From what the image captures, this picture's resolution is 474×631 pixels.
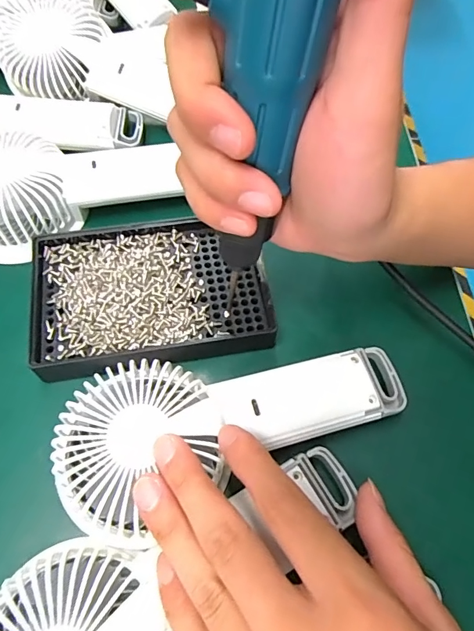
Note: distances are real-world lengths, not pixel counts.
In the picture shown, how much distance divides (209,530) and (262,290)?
144mm

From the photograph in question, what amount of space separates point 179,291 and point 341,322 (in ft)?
0.342

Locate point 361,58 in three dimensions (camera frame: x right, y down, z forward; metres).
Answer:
(0.037, -0.077, 0.128)

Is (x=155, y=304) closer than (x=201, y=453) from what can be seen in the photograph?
No

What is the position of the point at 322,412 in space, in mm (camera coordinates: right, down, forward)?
(44, 50, 220)

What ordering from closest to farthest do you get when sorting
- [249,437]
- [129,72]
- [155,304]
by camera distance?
[249,437], [155,304], [129,72]

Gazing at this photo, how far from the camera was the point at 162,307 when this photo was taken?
249 millimetres

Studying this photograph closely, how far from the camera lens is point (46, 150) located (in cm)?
28.1

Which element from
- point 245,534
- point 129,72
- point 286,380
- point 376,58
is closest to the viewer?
point 376,58

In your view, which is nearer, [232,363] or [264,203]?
[264,203]

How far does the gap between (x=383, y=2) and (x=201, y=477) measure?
170mm

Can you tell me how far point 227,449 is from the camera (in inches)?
7.30

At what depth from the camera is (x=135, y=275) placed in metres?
0.253

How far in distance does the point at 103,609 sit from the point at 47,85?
1.089 feet

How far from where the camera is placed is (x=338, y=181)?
0.506 feet

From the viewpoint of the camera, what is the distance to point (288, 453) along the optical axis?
218 millimetres

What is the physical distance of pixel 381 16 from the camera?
0.395ft

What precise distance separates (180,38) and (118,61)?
0.679 ft

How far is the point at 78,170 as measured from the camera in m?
0.277

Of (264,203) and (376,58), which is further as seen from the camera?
(264,203)

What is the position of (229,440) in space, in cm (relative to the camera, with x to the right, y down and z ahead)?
(-0.3, 5.5, 18.8)

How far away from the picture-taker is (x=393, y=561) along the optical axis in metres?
0.177

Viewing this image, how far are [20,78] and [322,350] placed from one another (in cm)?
29.0
